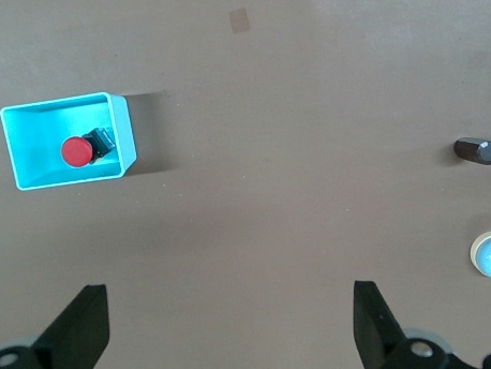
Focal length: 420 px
Input: Vertical offset of the red button w.r.t. gripper axis, tool frame.
Output: 1.4 cm up
Input: The red button, left or right of the fingertips, and how much?
Output: 21.6 cm left
Input: Looking at this photo, what's the depth of the red button?
Output: 51.0 cm
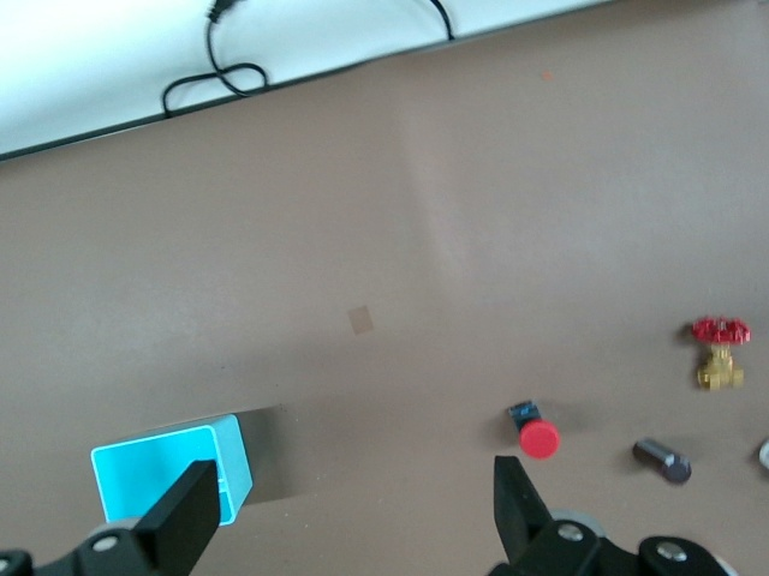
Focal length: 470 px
Input: The red button, left or right of the fingertips, and how much?
Output: 15.9 cm right
Input: Looking at this photo, what's the depth of the red button?
Output: 45.3 cm
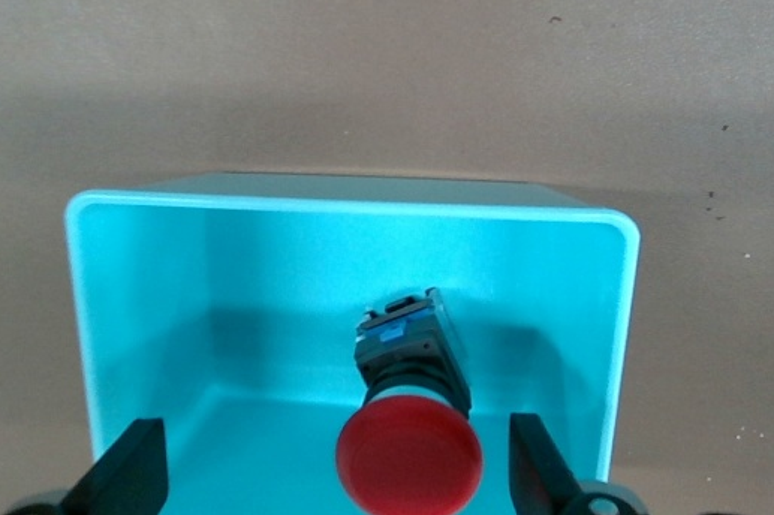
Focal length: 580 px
Input: The red button, left or right of the fingertips, and how much?
Output: 1.8 cm right
Input: Looking at this photo, what's the depth of the blue bin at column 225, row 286?
Output: 22.4 cm
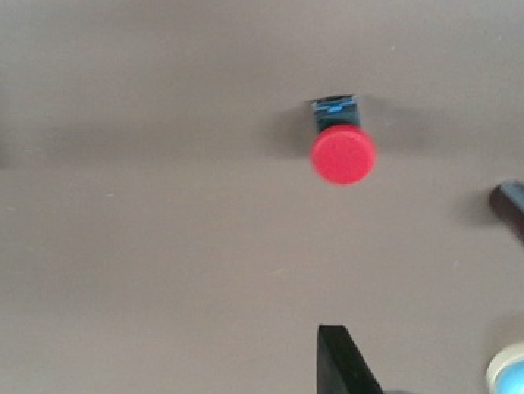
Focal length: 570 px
Input: The red button, left or right of the fingertips, and how much?
Output: 10.6 cm right
Input: Looking at this photo, what's the depth of the red button?
Output: 34.5 cm
